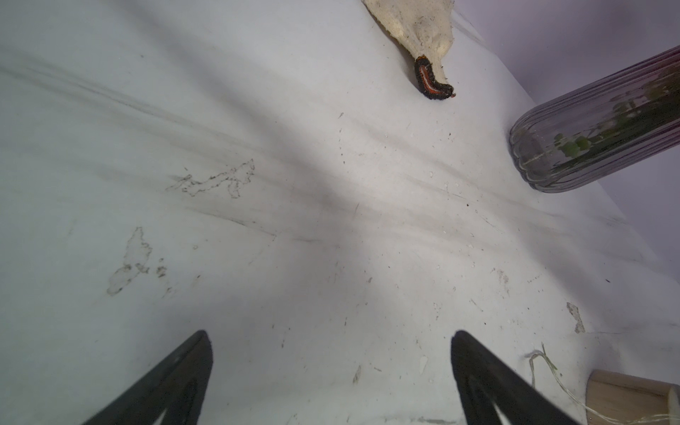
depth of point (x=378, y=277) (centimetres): 16
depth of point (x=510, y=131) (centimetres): 31
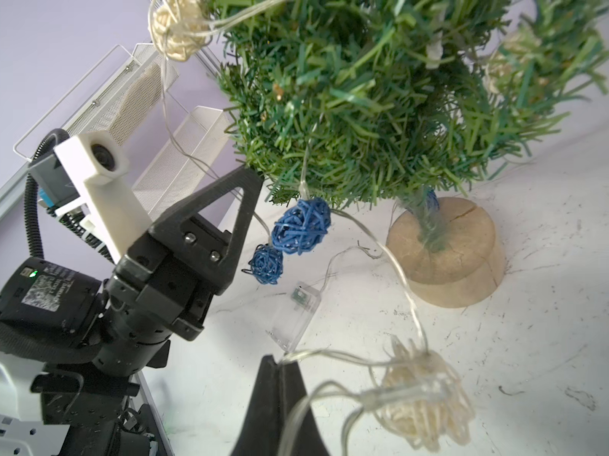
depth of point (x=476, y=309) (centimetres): 26
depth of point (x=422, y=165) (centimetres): 17
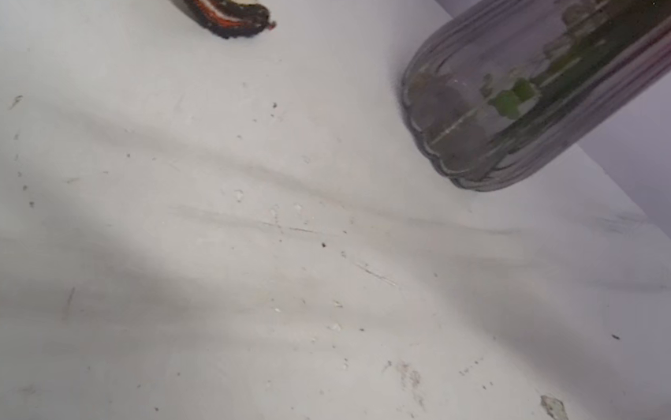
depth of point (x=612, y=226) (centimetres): 51
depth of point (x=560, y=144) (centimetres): 35
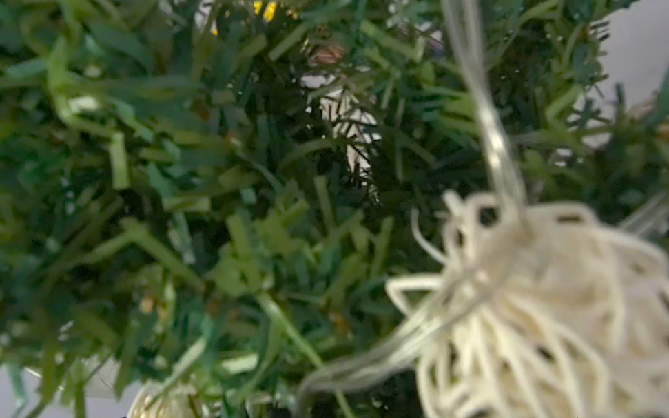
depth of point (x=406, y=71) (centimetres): 9
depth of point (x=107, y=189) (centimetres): 7
